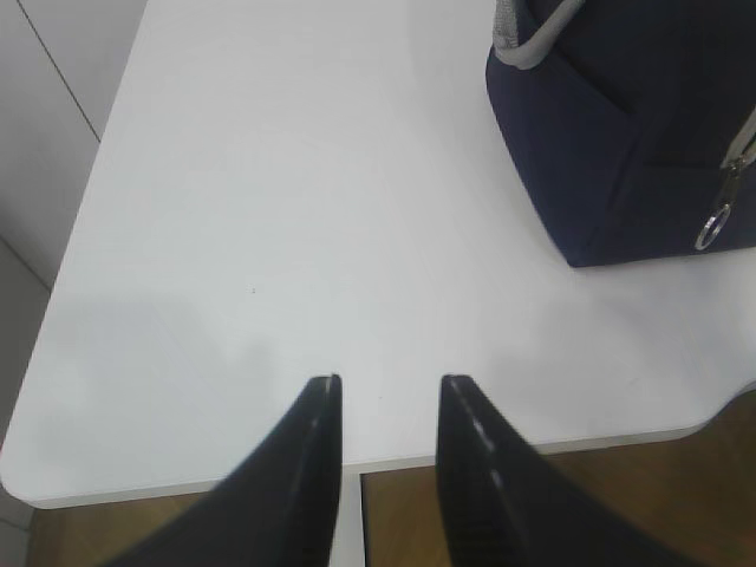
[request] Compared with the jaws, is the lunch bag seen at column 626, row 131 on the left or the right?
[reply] The lunch bag seen at column 626, row 131? right.
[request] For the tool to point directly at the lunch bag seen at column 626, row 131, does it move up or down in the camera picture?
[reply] Needs to go up.
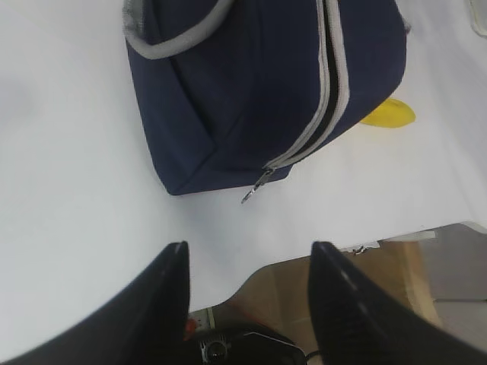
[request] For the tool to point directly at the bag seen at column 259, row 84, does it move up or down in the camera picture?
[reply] Needs to go up.
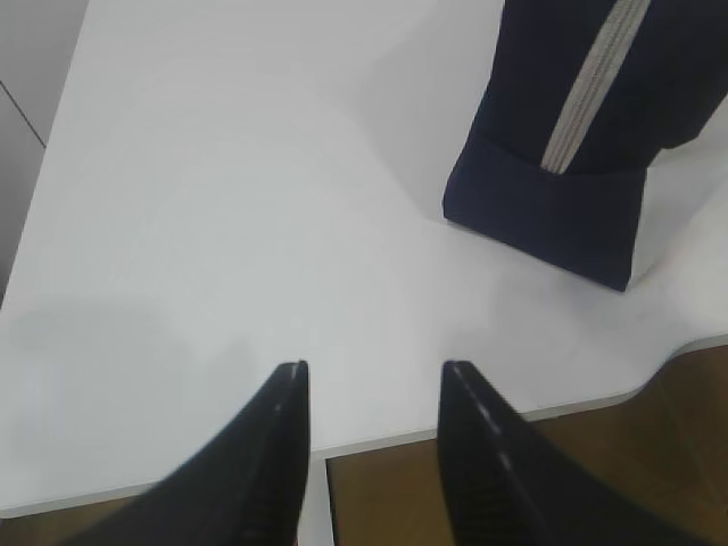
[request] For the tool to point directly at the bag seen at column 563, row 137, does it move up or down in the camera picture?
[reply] Needs to go up.
